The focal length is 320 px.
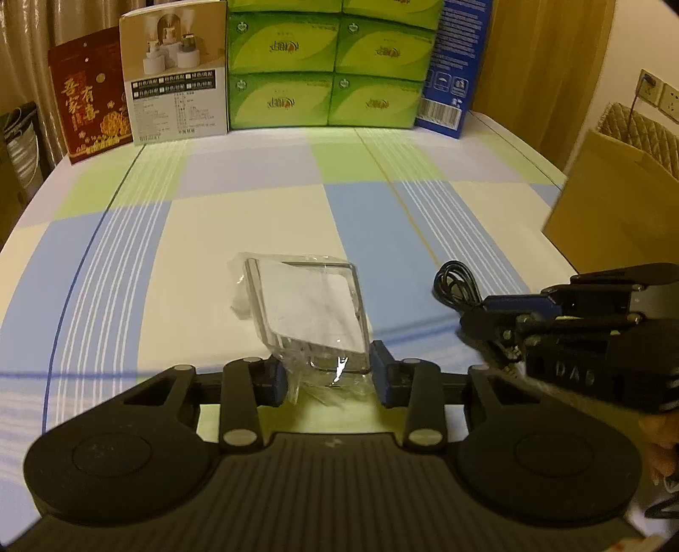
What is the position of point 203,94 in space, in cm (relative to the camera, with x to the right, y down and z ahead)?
(-15.8, -21.2, 31.9)

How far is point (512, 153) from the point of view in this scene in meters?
0.443

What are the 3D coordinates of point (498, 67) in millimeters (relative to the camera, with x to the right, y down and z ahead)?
(351, -429, 506)

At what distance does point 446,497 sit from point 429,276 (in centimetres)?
19.8

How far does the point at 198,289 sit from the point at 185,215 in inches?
3.49

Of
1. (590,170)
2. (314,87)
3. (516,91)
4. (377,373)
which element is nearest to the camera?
(377,373)

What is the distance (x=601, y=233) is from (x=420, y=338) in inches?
8.35

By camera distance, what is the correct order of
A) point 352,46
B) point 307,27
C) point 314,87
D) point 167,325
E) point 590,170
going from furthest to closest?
point 314,87
point 352,46
point 307,27
point 590,170
point 167,325

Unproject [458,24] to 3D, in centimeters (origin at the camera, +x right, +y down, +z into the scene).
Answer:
(17.3, -34.0, 31.7)

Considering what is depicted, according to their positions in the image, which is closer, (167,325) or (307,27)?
(167,325)

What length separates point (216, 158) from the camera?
0.322 m

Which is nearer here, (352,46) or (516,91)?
(352,46)

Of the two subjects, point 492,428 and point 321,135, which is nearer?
point 492,428

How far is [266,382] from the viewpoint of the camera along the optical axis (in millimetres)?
100

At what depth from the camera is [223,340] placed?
177 millimetres

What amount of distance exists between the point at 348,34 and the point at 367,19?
0.032m

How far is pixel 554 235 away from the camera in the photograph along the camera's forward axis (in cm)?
27.6

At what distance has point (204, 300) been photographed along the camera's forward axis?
0.639 feet

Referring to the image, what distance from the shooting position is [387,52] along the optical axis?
33.5 cm

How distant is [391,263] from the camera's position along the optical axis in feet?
0.773

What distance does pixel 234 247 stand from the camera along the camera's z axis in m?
0.230

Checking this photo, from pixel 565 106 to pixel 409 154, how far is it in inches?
27.20

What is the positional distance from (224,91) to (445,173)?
28.5cm
